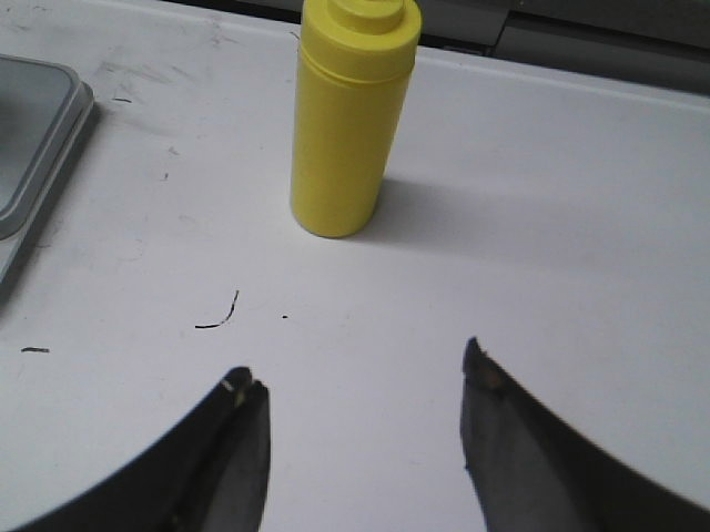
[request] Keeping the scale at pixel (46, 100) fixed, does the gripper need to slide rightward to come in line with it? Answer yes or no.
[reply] no
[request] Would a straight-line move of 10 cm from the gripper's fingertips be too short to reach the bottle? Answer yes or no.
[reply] yes
